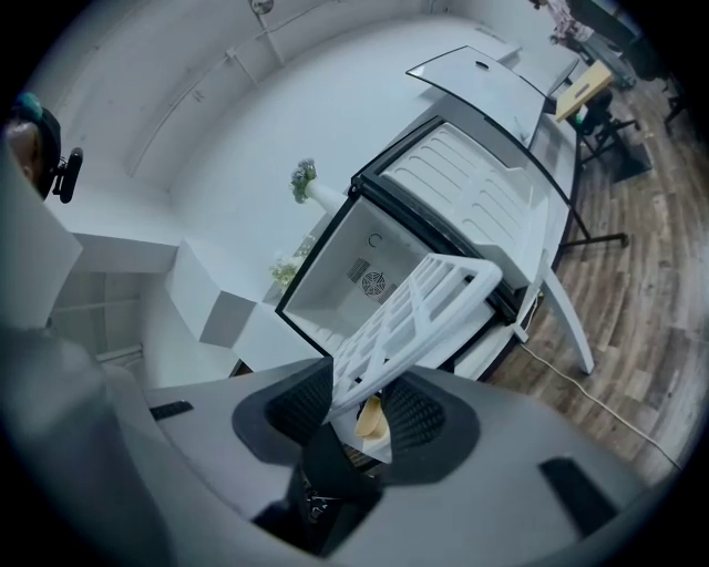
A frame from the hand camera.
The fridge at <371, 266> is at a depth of 0.567 m.
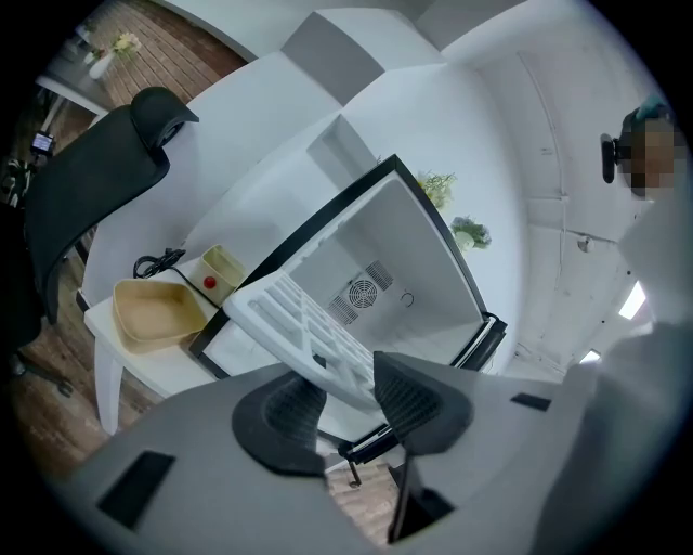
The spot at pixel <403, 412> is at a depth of 0.075 m.
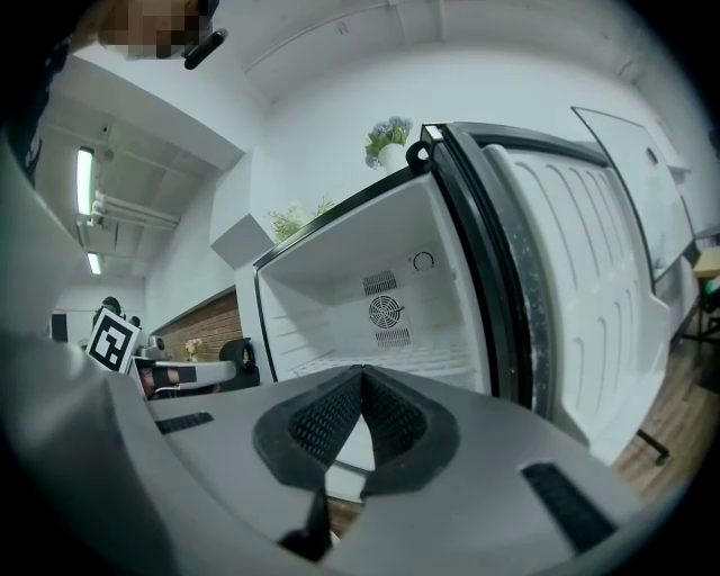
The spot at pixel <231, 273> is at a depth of 0.942 m.
